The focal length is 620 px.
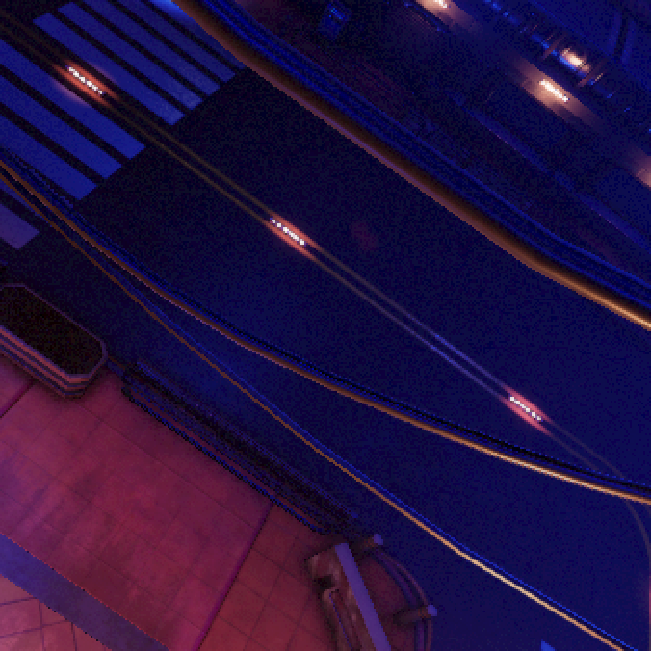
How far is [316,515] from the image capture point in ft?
37.7

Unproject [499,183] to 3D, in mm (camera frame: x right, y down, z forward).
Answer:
(5520, -4514, 21977)

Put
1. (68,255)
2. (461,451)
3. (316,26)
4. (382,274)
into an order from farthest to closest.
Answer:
(316,26) → (382,274) → (461,451) → (68,255)

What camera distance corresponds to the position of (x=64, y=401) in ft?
34.9

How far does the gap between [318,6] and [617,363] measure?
15914 millimetres

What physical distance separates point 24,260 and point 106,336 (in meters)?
2.31

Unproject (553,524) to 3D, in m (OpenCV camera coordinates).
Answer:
(5.47, 4.99, 15.68)

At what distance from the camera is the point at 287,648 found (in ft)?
33.7

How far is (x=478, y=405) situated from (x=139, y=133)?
1127 cm

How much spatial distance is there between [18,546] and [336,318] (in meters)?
9.29

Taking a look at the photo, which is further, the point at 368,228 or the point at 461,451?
the point at 368,228

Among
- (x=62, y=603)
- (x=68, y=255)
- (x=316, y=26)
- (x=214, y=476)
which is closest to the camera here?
(x=62, y=603)

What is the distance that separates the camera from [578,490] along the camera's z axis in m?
16.9

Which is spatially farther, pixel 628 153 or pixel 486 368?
pixel 628 153

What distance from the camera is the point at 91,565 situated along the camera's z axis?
9324mm

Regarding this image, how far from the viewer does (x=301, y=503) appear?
1147cm

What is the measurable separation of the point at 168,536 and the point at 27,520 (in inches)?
94.3

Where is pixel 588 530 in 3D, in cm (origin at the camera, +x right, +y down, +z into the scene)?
(648, 527, 1619)

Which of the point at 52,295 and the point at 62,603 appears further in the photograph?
the point at 52,295

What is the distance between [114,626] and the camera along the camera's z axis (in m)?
8.98

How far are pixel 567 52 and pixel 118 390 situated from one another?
18.5 meters

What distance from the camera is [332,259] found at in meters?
17.0

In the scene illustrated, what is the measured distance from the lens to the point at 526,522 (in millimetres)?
15239
